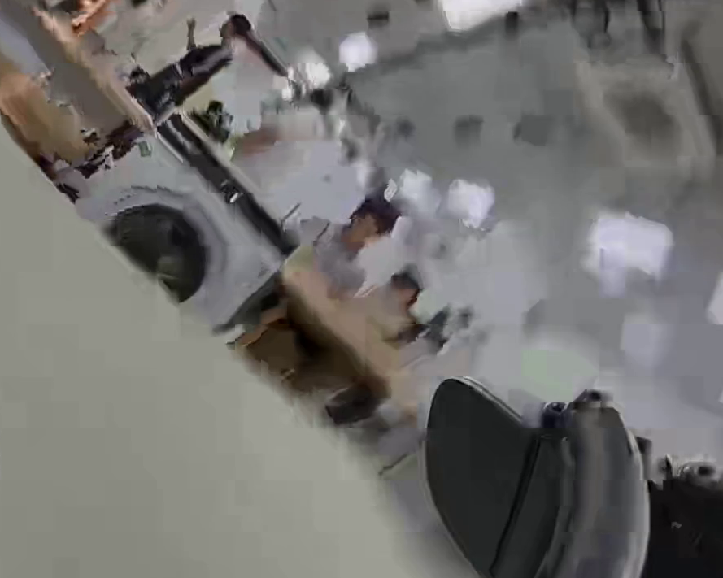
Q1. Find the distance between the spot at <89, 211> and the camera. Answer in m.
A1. The spot at <89, 211> sits about 1.18 m away.

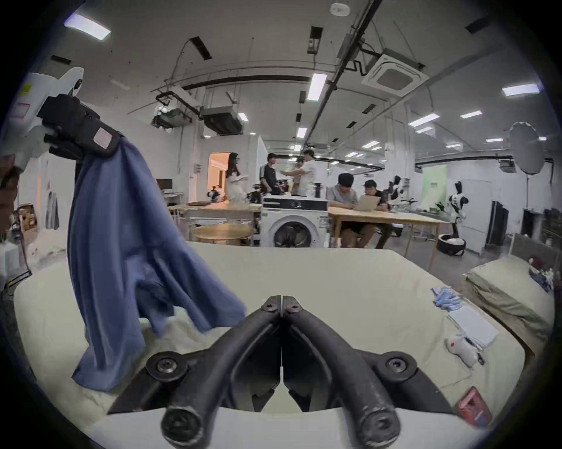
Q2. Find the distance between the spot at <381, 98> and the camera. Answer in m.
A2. The spot at <381, 98> sits about 4.57 m away.

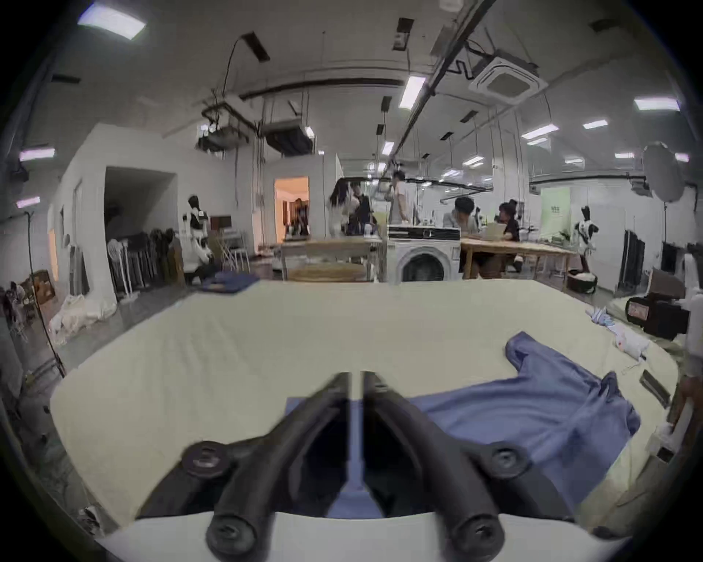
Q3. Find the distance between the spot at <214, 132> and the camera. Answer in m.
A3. The spot at <214, 132> sits about 3.62 m away.

